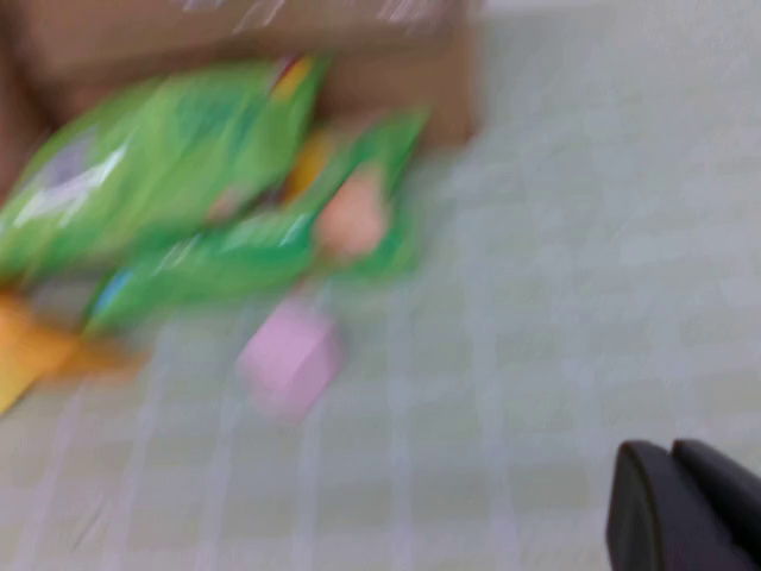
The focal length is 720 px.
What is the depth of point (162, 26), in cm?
43.4
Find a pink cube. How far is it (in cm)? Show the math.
Pixel: (289, 362)
Edges: (257, 331), (326, 386)
Span in pixels = √((326 − 257)² + (386 − 331)²) = 88 px
True span ≈ 4.8 cm
Distance from the camera = focal length × true span ÷ span in pixels = 720 × 4.8 ÷ 88 = 39.3 cm
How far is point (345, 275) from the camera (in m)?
0.430
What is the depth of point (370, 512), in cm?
35.2
